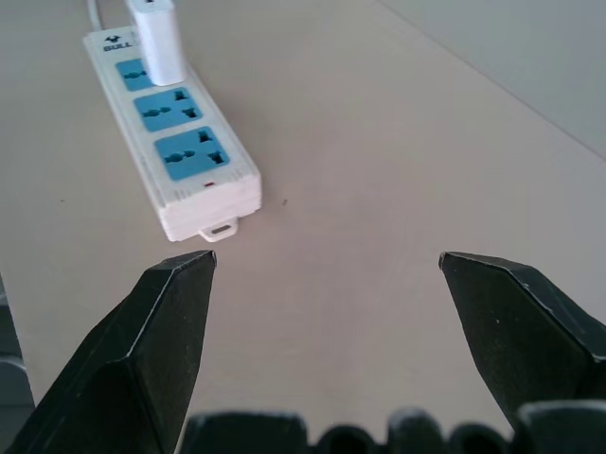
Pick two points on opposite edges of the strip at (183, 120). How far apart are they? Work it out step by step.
True size ≈ 5.7 cm
Edge pixels: (128, 144), (217, 106)
Apparent size = √((217 - 128)² + (144 - 106)²) = 97 px
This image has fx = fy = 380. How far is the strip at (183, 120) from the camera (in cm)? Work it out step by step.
Distance = focal length · true size / apparent size = 380 · 5.7 / 97 = 22.3 cm
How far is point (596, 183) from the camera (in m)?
0.294
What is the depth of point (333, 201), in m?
0.247
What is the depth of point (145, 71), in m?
0.241
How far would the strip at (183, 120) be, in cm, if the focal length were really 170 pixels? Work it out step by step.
Distance = focal length · true size / apparent size = 170 · 5.7 / 97 = 10.0 cm
